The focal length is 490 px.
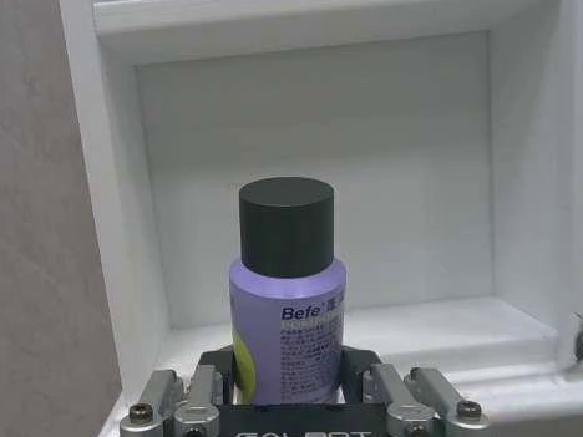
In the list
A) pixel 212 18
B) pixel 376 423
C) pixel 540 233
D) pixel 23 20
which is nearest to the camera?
pixel 376 423

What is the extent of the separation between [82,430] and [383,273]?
11.51 inches

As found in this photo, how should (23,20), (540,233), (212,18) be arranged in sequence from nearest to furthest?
(212,18)
(540,233)
(23,20)

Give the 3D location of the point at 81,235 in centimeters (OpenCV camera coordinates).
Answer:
(-17.0, 1.4, 38.9)

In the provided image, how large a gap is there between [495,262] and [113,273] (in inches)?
11.62

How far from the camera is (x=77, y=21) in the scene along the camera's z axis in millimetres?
278

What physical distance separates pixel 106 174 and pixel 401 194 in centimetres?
22.5

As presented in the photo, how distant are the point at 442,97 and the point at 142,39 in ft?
0.74

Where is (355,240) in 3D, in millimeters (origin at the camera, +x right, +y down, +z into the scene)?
(51, 18, 399)

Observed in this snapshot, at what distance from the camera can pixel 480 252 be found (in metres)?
0.41

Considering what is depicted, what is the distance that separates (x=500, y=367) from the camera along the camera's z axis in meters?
0.31

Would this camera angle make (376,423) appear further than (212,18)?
No

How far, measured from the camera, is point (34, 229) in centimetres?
38.6

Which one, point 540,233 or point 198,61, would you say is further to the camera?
point 198,61

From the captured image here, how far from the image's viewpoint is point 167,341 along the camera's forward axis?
36.8 centimetres

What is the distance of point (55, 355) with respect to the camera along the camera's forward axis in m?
0.40

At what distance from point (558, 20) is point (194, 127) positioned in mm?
245

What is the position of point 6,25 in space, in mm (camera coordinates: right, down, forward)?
(-216, -147, 370)

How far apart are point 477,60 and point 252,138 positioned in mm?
181

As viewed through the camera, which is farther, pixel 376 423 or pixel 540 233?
pixel 540 233

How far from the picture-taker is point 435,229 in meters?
0.40

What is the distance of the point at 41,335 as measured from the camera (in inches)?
15.63

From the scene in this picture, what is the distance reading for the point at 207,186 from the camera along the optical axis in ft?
1.27
